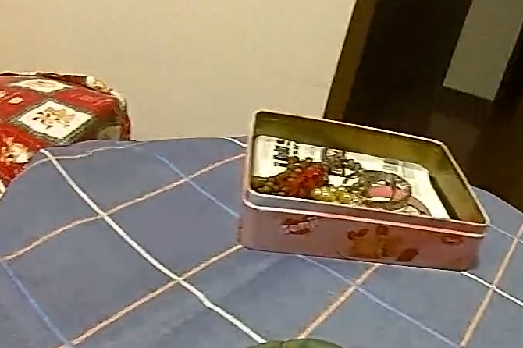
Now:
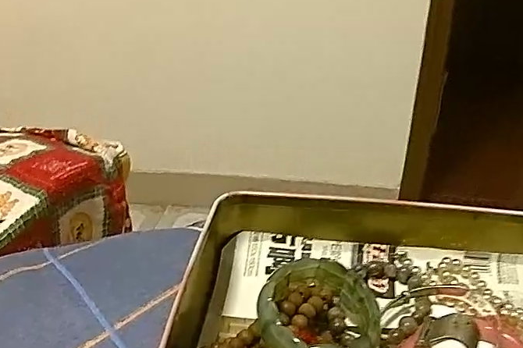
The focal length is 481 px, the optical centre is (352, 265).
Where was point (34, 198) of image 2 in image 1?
[86, 115]
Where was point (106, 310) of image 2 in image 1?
[180, 169]
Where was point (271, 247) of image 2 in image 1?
[276, 146]
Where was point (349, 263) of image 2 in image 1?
[319, 159]
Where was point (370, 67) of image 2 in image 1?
[295, 58]
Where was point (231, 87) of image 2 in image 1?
[173, 65]
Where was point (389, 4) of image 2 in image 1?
[318, 6]
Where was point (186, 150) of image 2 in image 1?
hidden
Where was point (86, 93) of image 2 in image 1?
[41, 58]
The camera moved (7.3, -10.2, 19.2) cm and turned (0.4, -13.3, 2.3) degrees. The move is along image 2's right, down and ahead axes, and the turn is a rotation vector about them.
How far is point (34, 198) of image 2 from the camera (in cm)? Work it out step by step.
Match in image 1: (86, 115)
Lens distortion: too large to triangulate
Depth by eye ≈ 33.9 cm
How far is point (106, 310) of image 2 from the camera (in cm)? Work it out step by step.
Match in image 1: (180, 169)
Lens distortion: too large to triangulate
Depth by eye ≈ 23.5 cm
